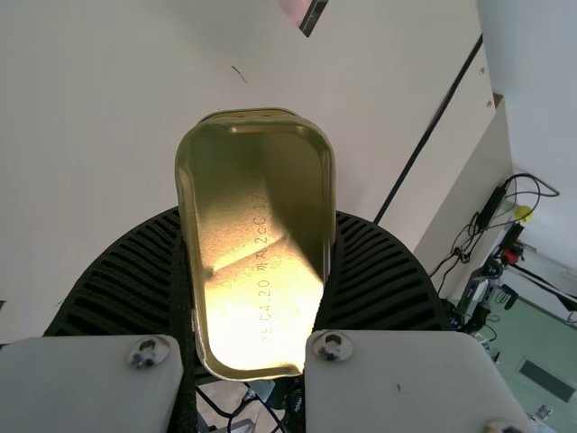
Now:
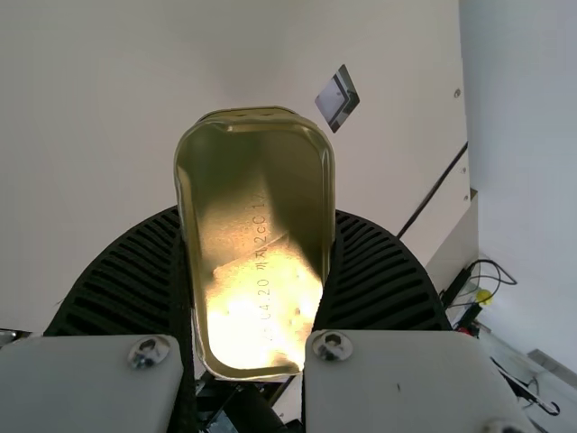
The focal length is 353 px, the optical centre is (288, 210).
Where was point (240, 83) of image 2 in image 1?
out of view
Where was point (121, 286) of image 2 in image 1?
on the gripper
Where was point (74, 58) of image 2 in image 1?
out of view
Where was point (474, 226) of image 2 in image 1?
[504, 138]
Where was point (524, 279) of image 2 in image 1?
[567, 187]
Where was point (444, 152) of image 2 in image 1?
[453, 52]
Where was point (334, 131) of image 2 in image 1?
[306, 36]
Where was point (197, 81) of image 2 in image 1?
out of view
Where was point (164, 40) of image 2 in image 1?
out of view
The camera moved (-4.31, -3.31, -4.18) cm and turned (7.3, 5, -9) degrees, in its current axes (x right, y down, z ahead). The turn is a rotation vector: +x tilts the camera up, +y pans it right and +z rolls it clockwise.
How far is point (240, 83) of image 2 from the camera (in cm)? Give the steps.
Same point in image 1: out of view, so can't triangulate
Depth ~ 29.9 cm
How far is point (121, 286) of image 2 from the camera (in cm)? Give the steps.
Same point in image 1: it moves with the camera, so can't triangulate
Depth ~ 8.9 cm
